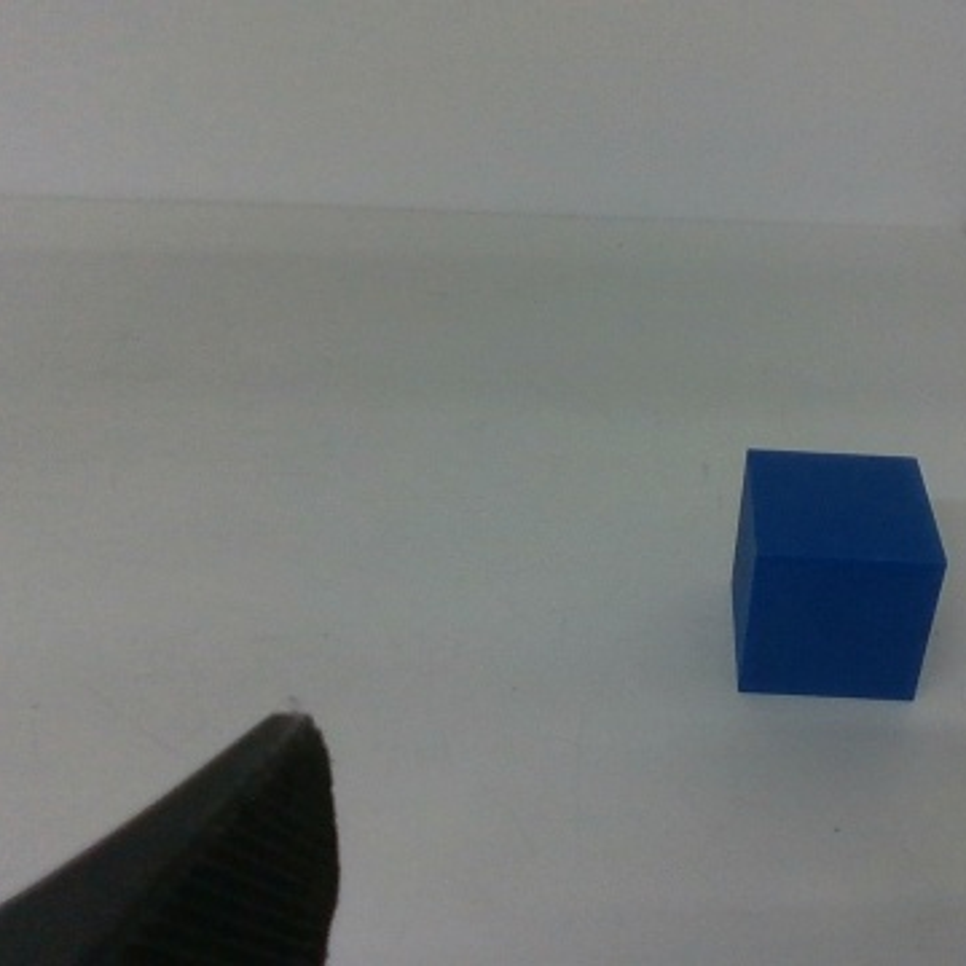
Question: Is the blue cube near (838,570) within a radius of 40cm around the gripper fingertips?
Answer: Yes.

